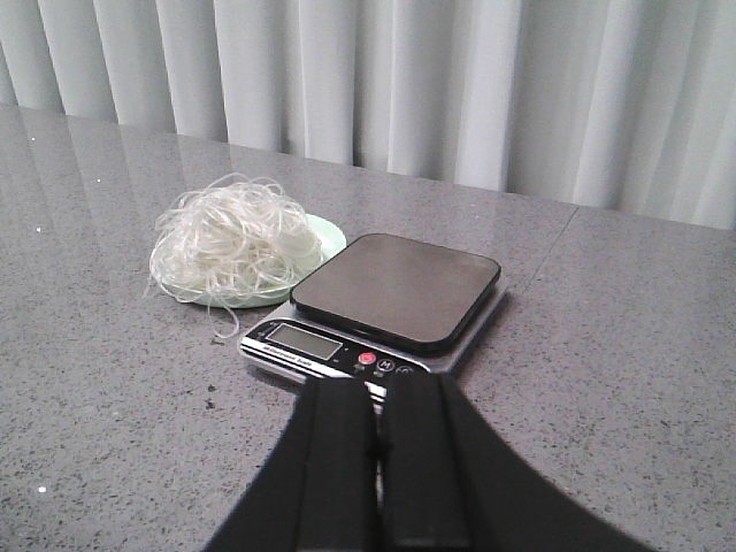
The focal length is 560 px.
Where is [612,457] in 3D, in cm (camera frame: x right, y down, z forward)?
(15.0, 11.7, 34.5)

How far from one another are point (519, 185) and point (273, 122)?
1.328ft

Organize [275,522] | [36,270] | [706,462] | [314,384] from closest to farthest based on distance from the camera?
[275,522]
[314,384]
[706,462]
[36,270]

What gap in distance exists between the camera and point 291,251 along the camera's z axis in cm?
50.6

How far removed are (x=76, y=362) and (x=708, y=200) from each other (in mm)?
661

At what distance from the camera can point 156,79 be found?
3.378 ft

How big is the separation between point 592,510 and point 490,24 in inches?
21.93

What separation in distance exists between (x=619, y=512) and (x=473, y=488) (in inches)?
11.34

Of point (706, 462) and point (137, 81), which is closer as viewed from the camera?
point (706, 462)

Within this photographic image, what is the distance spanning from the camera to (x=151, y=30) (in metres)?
0.988

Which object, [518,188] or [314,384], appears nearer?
[314,384]

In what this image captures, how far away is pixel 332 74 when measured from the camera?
80.4 cm

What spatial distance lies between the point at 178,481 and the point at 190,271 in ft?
0.631

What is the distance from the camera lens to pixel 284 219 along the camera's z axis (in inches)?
20.62

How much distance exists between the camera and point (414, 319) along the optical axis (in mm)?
413

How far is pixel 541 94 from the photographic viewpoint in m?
0.710

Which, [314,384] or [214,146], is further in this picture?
[214,146]

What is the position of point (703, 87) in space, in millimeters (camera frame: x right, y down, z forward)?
(369, -190, 622)

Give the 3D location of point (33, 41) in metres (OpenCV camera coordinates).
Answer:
(-0.639, -0.427, 1.104)

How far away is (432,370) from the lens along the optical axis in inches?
15.11

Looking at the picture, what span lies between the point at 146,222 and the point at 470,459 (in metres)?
0.644

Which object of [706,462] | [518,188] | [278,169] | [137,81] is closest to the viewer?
[706,462]

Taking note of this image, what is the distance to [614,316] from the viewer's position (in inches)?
18.93
